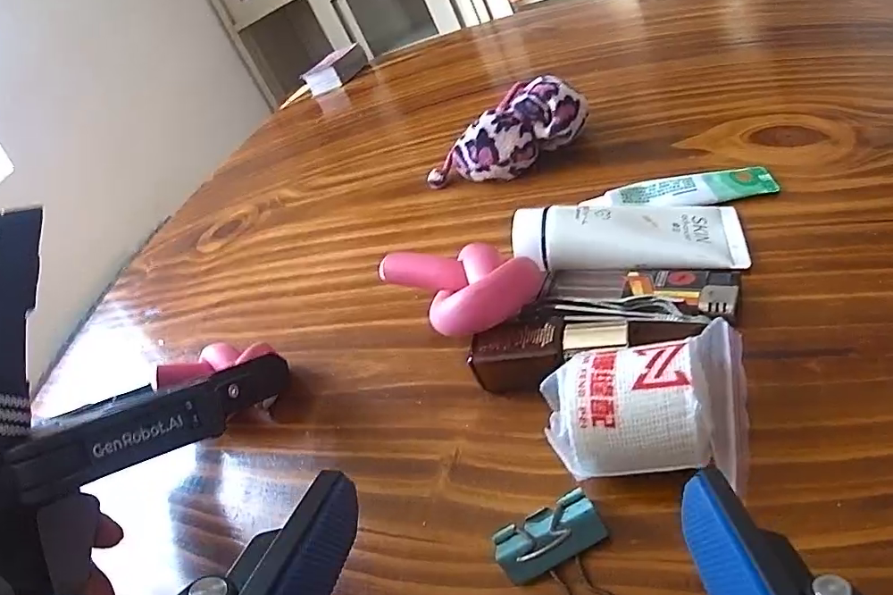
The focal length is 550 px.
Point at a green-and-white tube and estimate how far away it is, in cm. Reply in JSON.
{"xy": [696, 187], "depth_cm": 24.6}
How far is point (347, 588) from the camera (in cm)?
17.2
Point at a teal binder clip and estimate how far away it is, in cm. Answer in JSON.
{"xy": [553, 542], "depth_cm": 15.1}
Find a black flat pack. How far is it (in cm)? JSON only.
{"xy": [642, 289], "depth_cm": 20.9}
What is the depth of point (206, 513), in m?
0.217
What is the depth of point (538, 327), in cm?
20.0
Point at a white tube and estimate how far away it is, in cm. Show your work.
Pixel: (629, 238)
Edges: (512, 238), (745, 238)
Size in the image = 745 - 512 = 233 px
Actual size: about 10.2 cm
Depth = focal length * actual size / size in the image = 550 * 10.2 / 233 = 24.1 cm
